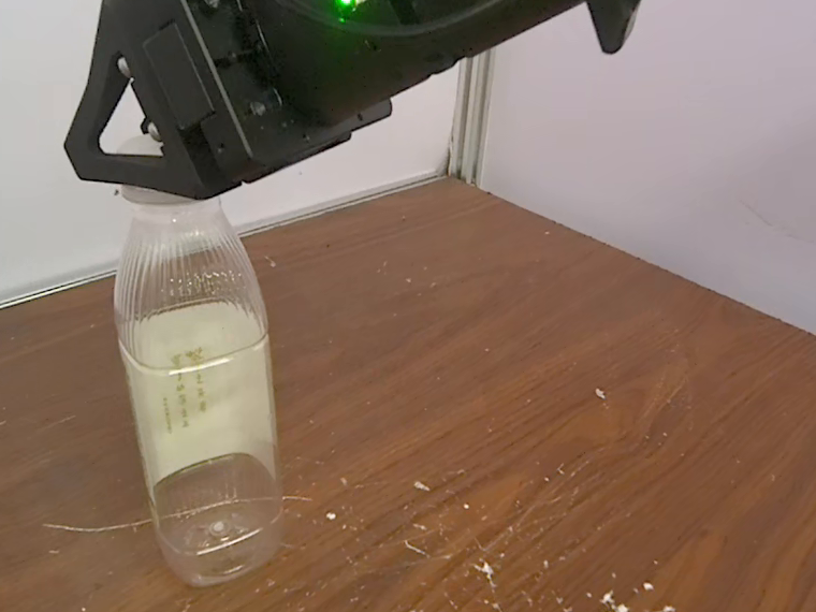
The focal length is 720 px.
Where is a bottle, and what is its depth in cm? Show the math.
Position in the image: (189, 304)
Opposite edges: (128, 390), (269, 374)
Span in the image = sqrt((269 - 128)^2 + (390 - 374)^2) = 142 px
True span: about 5.9 cm
Depth = focal length * true span / span in the image = 720 * 5.9 / 142 = 29.9 cm
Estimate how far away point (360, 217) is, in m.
0.75
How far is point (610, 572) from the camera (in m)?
0.39
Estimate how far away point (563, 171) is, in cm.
80.8
